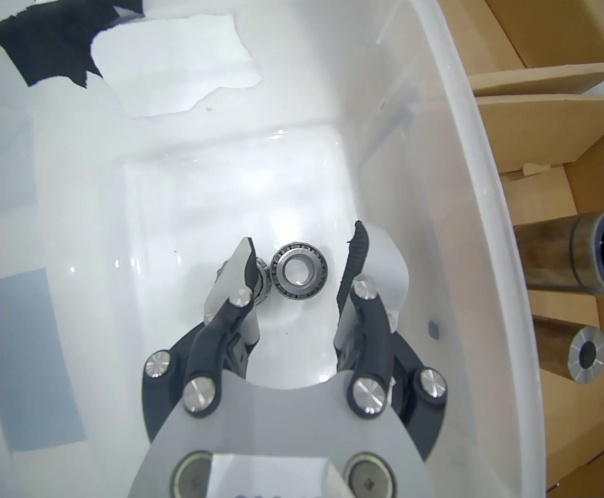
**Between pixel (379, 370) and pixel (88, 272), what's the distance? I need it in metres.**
They're about 0.196m apart.

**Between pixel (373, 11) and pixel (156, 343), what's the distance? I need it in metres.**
They're about 0.229m apart.

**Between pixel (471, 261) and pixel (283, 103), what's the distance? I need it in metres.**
They're about 0.140m apart.

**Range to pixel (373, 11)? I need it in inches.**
Roughly 3.7in.

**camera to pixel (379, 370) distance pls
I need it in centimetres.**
About 6.2cm from the camera.

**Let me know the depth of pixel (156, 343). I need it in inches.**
6.1in, roughly.

